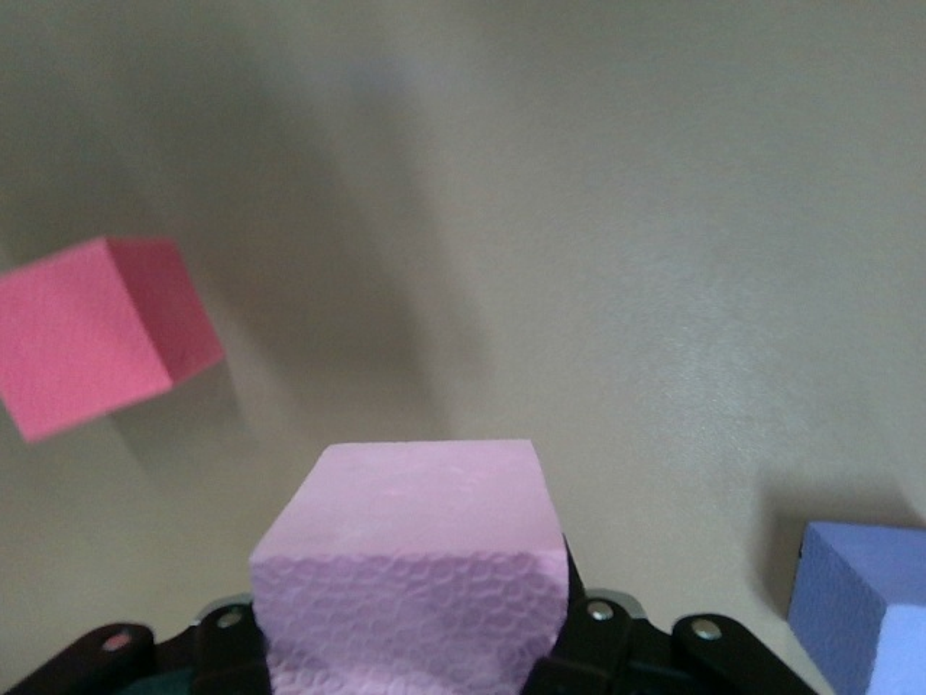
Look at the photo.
If the light pink block near column 410, row 572 is pushed straight away from the purple block near column 857, row 616, which way does the light pink block near column 410, row 572 slide in the image, right or left?
[1] left [2] right
Answer:
1
If the purple block near column 857, row 616 were pushed sideways until it fit snugly against the light pink block near column 410, row 572, which way would it travel in the photo, right or left?
[1] left [2] right
Answer:
1
With +z pointing forward from the camera, does the light pink block near column 410, row 572 have the lesser z coordinate compared with the purple block near column 857, row 616?
[1] yes [2] no
Answer:
1
